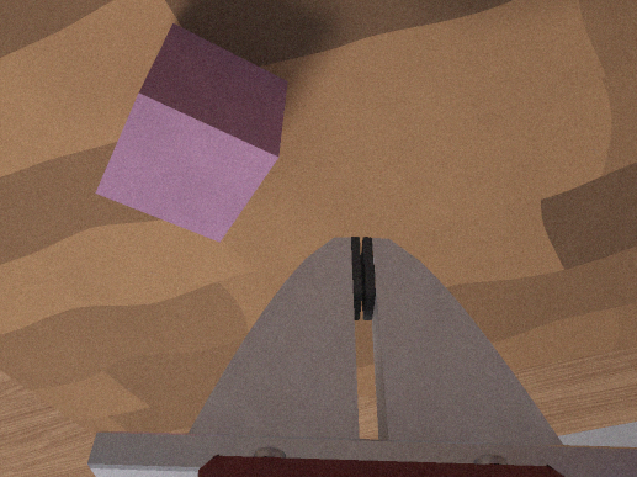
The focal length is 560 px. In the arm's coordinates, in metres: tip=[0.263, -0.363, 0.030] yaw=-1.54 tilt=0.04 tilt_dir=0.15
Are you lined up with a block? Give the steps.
Block: at (197, 136)
Going straight down, the gripper lands at: (352, 96)
Offset right in the picture ≈ -0.043 m
Offset up in the picture ≈ 0.012 m (measured parallel to the ground, though from here the point appears below the landing spot)
Picture right, in the arm's axes = (cos(yaw), sin(yaw)) = (cos(-1.54), sin(-1.54)) = (0.031, -1.000)
Picture up, in the arm's axes = (-sin(yaw), cos(yaw)) = (1.000, 0.031)
Move = offset right × picture right + offset up × picture up = -0.043 × (0.031, -1.000) + 0.012 × (1.000, 0.031) = (0.011, 0.043) m
Target = tip + move = (0.263, -0.363) + (0.011, 0.043) = (0.274, -0.320) m
Distance to move = √(0.011² + 0.043²) = 0.044 m
Lined up (within 0.02 m)? 0.044 ≥ 0.02, so no
